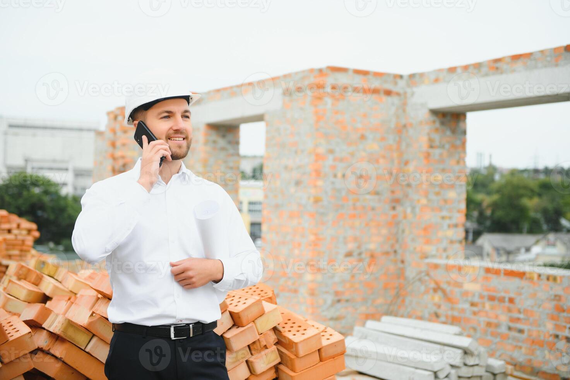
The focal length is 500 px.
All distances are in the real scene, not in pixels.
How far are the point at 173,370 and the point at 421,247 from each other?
5259 mm

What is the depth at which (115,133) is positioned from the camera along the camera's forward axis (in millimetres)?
10531

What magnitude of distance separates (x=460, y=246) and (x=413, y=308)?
3.52 feet

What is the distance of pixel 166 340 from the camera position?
217 cm

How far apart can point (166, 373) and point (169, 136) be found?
1.04 meters

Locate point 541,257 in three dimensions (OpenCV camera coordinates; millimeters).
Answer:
(31928, 8368, 61781)

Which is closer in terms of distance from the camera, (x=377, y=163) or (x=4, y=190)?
(x=377, y=163)

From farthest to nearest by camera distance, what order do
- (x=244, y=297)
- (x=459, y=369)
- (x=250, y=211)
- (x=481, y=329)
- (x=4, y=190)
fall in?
1. (x=250, y=211)
2. (x=4, y=190)
3. (x=481, y=329)
4. (x=459, y=369)
5. (x=244, y=297)

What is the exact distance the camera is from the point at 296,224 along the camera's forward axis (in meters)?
6.86

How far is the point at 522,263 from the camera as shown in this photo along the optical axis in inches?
246

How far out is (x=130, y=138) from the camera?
9.19 meters

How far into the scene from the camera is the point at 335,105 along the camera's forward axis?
668cm

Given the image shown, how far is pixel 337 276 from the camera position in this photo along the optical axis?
21.9ft

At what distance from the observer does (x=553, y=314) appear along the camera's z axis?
5.48 meters

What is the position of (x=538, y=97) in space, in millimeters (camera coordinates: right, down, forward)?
(2838, -1035, 5559)

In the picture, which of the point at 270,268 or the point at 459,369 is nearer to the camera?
the point at 459,369

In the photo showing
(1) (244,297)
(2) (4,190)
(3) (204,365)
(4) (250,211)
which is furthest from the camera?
(4) (250,211)

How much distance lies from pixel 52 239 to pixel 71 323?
161 feet

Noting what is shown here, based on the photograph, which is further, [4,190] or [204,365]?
[4,190]

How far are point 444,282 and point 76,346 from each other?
4730 millimetres

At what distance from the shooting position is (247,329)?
126 inches

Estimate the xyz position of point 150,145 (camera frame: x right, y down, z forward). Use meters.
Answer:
(-0.59, -0.20, 2.17)

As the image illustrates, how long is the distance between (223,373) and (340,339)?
146cm
